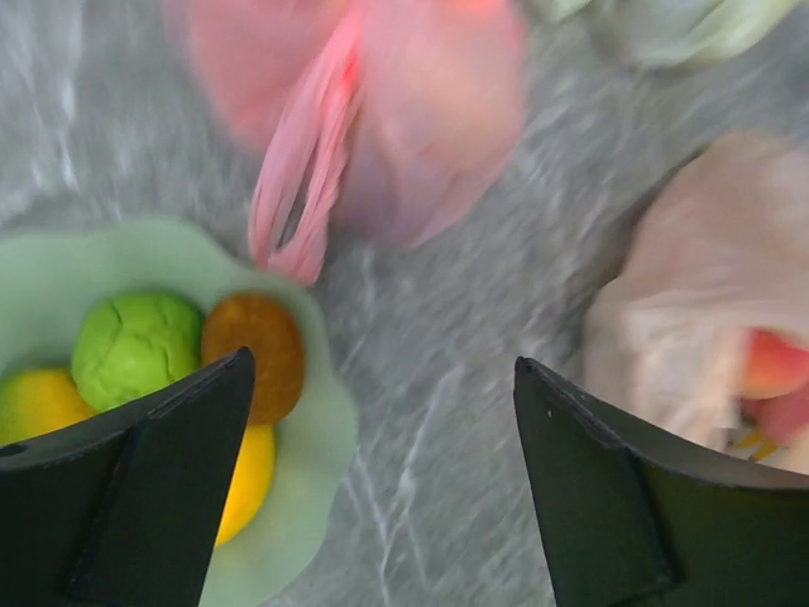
Measured against the claw, the green fruit near 135,348 lies left.
The distance separating the bag near 395,95 from the fingertips is 13.9cm.
To line the gripper up with the pale green dish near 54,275, it needs to move 16.8cm to the left.
The arm's lateral step to align the jaws with the yellow fruit near 250,481 is 7.8cm to the left.
Counting only the direction the gripper points, the green fruit near 135,348 is ahead of the jaw tips by 5.5cm.
